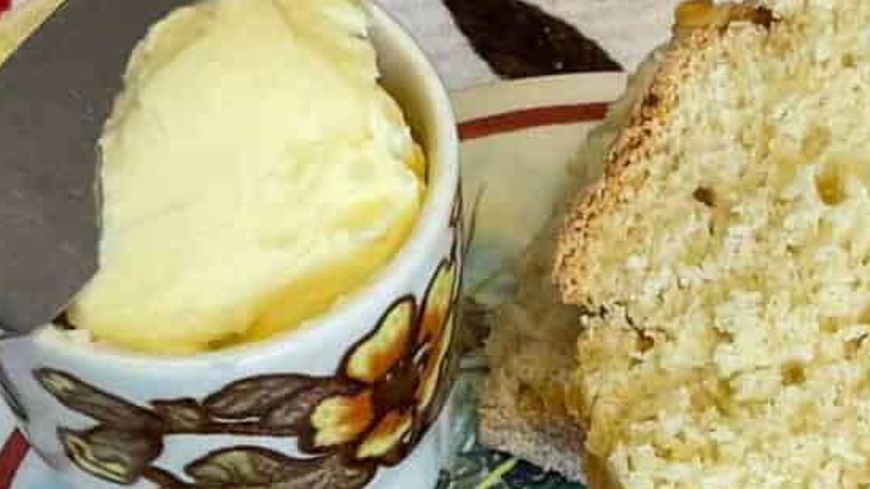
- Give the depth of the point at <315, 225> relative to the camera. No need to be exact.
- Around 325 millimeters.
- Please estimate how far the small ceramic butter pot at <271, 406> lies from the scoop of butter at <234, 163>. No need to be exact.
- Around 26 millimeters.
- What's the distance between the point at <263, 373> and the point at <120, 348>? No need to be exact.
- Around 15 millimeters.
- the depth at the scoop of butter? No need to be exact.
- Around 320 millimeters.
